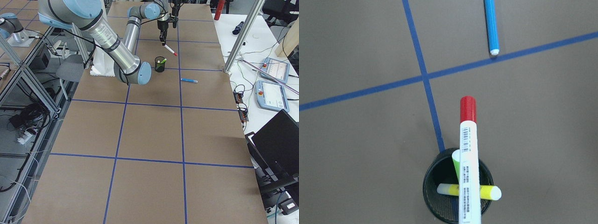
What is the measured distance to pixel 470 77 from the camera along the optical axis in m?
0.396

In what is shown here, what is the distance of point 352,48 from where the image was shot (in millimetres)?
398

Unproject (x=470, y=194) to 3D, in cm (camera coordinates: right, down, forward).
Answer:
(1.5, 5.7, 16.0)

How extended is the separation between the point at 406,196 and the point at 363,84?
0.662 feet

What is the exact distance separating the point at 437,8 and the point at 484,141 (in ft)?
0.797

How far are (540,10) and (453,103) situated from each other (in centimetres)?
22.2

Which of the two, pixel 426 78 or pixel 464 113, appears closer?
pixel 464 113

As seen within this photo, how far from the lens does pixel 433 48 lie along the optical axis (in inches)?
15.69

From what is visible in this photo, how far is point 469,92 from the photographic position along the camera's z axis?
1.296 ft

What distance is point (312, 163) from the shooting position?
1.269ft

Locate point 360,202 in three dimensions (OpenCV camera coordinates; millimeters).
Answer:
(-146, 150, 384)

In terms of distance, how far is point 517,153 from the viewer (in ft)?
1.278

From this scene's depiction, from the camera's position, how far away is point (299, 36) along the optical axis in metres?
0.398

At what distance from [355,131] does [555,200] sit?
0.354 m

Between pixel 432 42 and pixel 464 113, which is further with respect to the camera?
pixel 432 42

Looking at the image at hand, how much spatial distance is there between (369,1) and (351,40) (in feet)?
0.244

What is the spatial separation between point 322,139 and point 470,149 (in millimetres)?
308

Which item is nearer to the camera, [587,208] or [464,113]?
[464,113]

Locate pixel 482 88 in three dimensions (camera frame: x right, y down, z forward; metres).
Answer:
(0.057, -0.041, 0.395)

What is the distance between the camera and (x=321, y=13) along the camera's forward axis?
1.314ft

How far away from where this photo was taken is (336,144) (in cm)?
38.9
